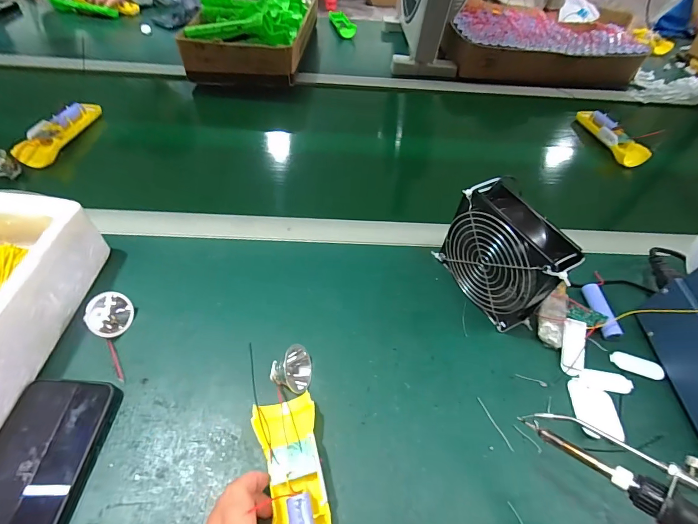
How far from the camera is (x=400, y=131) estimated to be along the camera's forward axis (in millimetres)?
899

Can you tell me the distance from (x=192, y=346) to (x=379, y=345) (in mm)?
197

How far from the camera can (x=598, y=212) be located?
3.380 feet

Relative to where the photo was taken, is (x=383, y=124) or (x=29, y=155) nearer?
(x=29, y=155)

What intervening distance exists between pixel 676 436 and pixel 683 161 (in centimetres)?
81.0

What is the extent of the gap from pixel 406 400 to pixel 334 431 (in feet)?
0.248

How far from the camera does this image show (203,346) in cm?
37.3

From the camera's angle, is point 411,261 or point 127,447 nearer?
point 127,447

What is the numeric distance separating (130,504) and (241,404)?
0.107 m

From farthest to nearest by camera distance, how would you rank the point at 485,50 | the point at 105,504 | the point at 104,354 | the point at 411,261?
1. the point at 485,50
2. the point at 411,261
3. the point at 104,354
4. the point at 105,504

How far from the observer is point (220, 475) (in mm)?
298

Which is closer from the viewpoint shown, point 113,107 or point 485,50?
point 485,50

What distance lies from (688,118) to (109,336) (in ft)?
3.862

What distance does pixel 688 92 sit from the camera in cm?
76.7

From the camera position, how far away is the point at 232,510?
0.234 meters

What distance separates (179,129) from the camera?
53.07 inches

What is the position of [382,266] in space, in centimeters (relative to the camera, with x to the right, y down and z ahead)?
(4.2, 0.5, 44.6)

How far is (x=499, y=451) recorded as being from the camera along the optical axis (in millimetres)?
321

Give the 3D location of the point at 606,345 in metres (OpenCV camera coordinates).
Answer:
(0.286, 0.093, 0.393)

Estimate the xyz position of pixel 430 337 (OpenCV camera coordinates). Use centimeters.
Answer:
(9.0, 8.3, 39.0)

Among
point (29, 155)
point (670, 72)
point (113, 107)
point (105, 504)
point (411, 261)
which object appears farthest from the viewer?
point (113, 107)

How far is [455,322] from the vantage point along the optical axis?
1.317 feet

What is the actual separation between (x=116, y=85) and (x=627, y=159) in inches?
54.83
